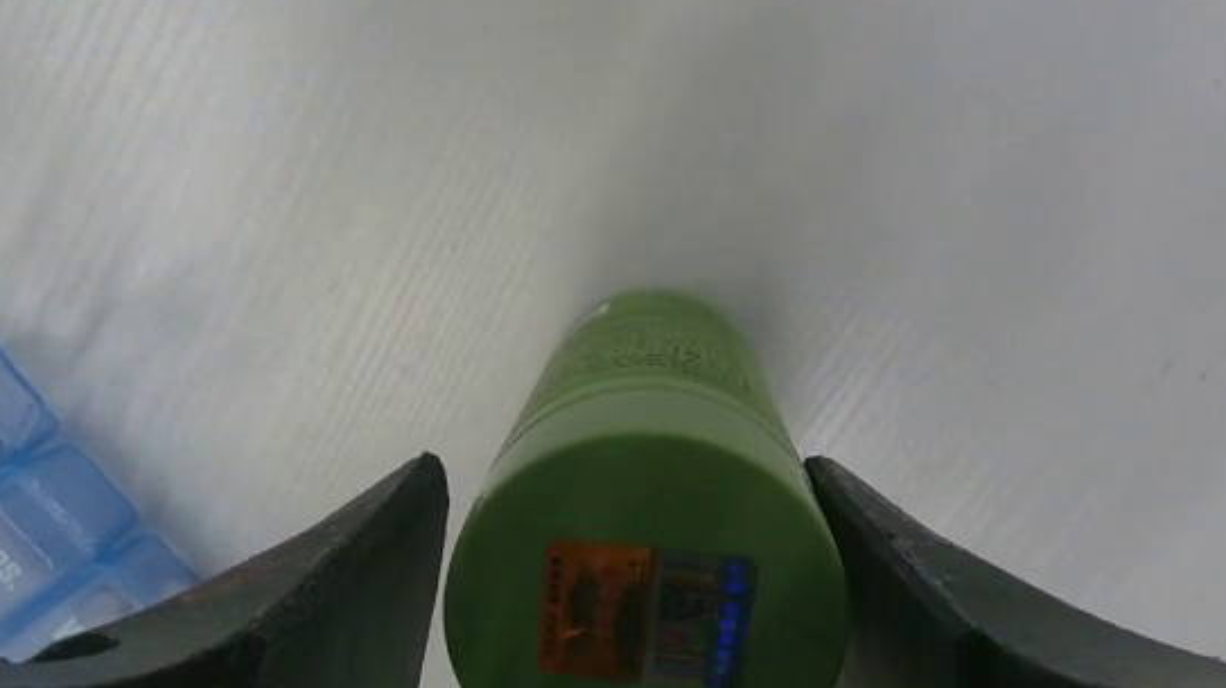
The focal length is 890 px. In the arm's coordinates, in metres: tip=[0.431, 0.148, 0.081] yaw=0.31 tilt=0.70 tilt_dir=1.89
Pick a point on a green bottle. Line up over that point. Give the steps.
Green bottle: at (646, 574)
Where the gripper would land: (623, 477)
Offset right in the picture ≈ 0.003 m
Offset up in the picture ≈ 0.003 m
Picture right, in the arm's axes = (cos(yaw), sin(yaw)) = (cos(0.31), sin(0.31)) = (0.952, 0.305)
Picture up, in the arm's axes = (-sin(yaw), cos(yaw)) = (-0.305, 0.952)
Move = offset right × picture right + offset up × picture up = 0.003 × (0.952, 0.305) + 0.003 × (-0.305, 0.952) = (0.002, 0.004) m
Goal = tip + move = (0.431, 0.148) + (0.002, 0.004) = (0.433, 0.152) m
Distance to move = √(0.002² + 0.004²) = 0.004 m
Lined up already (within 0.02 m)? 0.004 < 0.02, so yes
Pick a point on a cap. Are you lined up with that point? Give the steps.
Cap: at (635, 474)
Where the gripper would land: (623, 477)
Offset right in the picture ≈ 0.002 m
Offset up in the picture ≈ 0.015 m
Picture right, in the arm's axes = (cos(yaw), sin(yaw)) = (cos(0.31), sin(0.31)) = (0.952, 0.305)
Picture up, in the arm's axes = (-sin(yaw), cos(yaw)) = (-0.305, 0.952)
Move = offset right × picture right + offset up × picture up = 0.002 × (0.952, 0.305) + 0.015 × (-0.305, 0.952) = (-0.003, 0.015) m
Goal = tip + move = (0.431, 0.148) + (-0.003, 0.015) = (0.428, 0.163) m
Distance to move = √((-0.003)² + 0.015²) = 0.015 m
Lined up (within 0.02 m)? 0.015 < 0.02, so yes
